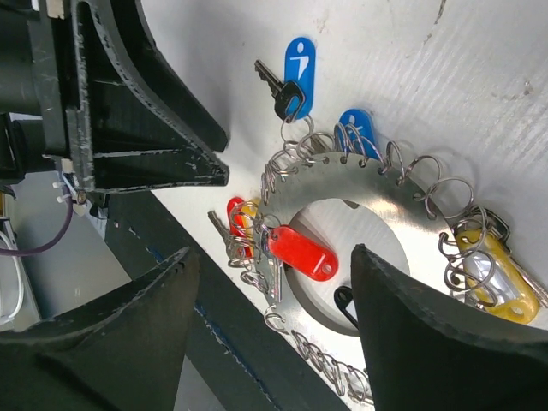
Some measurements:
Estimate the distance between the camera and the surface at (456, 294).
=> roughly 7.1in
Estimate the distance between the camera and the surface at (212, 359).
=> roughly 13.6in
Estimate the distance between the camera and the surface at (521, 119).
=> roughly 6.2in
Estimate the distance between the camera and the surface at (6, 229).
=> roughly 27.9in
